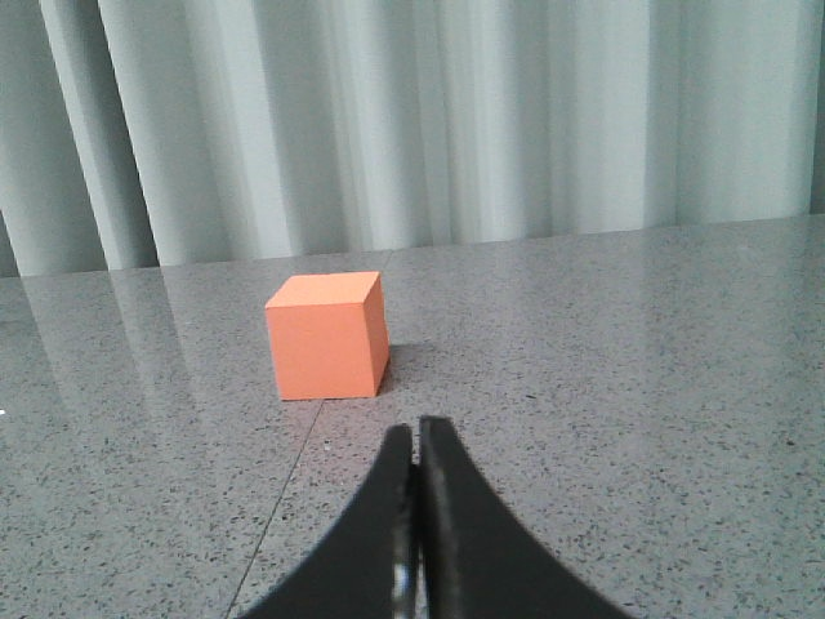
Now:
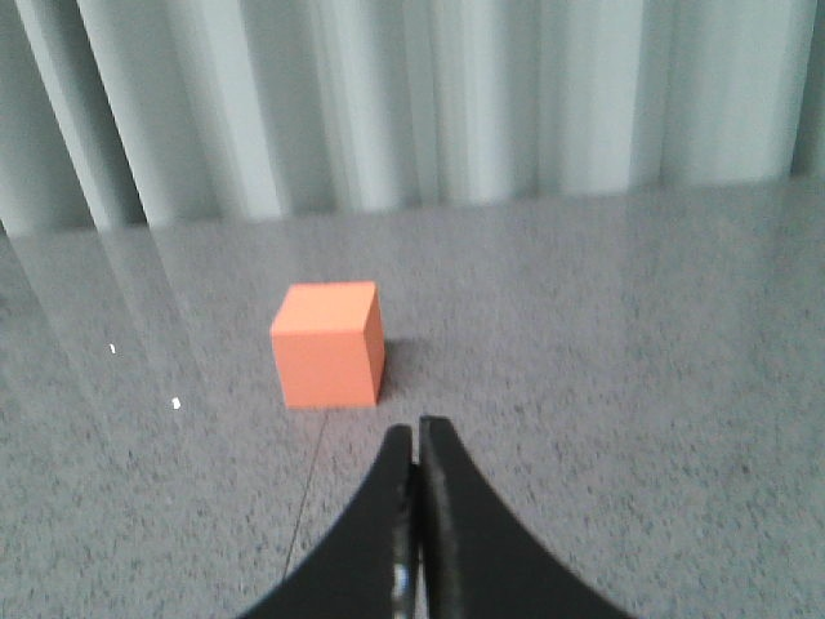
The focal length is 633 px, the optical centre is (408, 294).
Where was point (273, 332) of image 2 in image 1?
[268, 309]
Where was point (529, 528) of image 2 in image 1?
[543, 498]
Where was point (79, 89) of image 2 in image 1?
[102, 130]
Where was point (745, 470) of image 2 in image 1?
[790, 443]
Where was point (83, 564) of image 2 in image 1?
[36, 535]
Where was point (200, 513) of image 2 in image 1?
[173, 490]
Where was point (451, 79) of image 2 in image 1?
[463, 118]
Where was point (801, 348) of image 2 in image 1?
out of view
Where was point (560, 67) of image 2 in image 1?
[569, 106]
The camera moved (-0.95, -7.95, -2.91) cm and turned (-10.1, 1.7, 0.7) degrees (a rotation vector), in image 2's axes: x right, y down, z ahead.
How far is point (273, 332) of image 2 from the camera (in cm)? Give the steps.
Match in image 1: (268, 309)
Lens distortion: small
With the camera's turn undone = (268, 309) rotated by (10.1, -1.7, -0.7) degrees = (246, 198)
Parallax in y = 198 - 332 = -134 px
Pixels from centre = 198 - 294 = -96 px
Depth = (focal length * move down - pixels from centre * move ahead) / parallax = (633 * (-7.95) - (-96) * (-2.91)) / (-134) = (-5032.35 - 279.36) / (-134) = -5311.71 / (-134) = 39.6 cm
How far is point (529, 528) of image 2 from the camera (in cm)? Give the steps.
Match in image 1: (543, 498)
Lens distortion: small
With the camera's turn undone = (543, 498) rotated by (10.1, -1.7, -0.7) degrees = (520, 378)
Parallax in y = 378 - 528 = -150 px
Pixels from centre = 378 - 294 = 84 px
Depth = (focal length * move down - pixels from centre * move ahead) / parallax = (633 * (-7.95) - 84 * (-2.91)) / (-150) = (-5032.35 - (-244.44)) / (-150) = -4787.91 / (-150) = 31.9 cm
